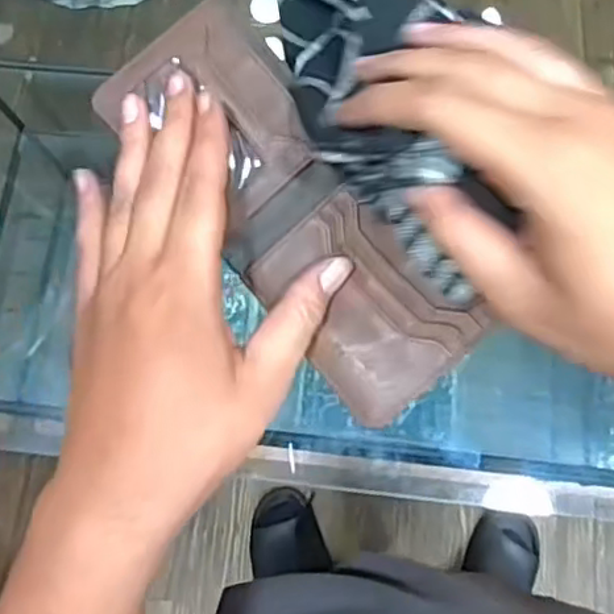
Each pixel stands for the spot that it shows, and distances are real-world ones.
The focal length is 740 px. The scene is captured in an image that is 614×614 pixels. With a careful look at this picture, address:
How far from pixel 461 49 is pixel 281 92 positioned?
0.352 ft

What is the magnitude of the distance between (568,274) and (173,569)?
141.7cm

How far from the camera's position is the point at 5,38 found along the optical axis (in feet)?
5.998

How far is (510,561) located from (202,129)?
4.295 feet

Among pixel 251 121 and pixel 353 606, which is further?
pixel 353 606

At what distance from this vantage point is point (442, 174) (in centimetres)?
28.6

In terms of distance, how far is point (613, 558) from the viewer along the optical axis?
155.0 cm

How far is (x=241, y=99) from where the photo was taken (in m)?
0.361

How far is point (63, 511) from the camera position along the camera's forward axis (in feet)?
1.040

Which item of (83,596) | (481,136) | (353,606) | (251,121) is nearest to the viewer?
(481,136)

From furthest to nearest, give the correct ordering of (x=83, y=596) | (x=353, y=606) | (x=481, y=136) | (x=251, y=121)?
1. (x=353, y=606)
2. (x=251, y=121)
3. (x=83, y=596)
4. (x=481, y=136)

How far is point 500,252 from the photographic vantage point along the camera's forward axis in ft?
0.899

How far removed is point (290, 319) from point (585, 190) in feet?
0.476

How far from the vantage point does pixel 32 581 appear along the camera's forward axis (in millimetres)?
320

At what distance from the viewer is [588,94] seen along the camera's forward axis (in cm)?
25.9

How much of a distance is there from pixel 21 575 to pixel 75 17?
71.82 inches

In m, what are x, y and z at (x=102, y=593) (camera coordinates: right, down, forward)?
(-0.081, 0.110, 0.307)

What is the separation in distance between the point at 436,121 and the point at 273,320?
0.126m

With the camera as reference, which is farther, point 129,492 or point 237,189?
point 237,189

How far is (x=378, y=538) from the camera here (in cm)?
151.2

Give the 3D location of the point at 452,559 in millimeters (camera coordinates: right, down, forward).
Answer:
(277, 471, 1507)

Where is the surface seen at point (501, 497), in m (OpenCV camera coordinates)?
(0.389, 0.371, 1.567)

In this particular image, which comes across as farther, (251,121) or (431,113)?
(251,121)
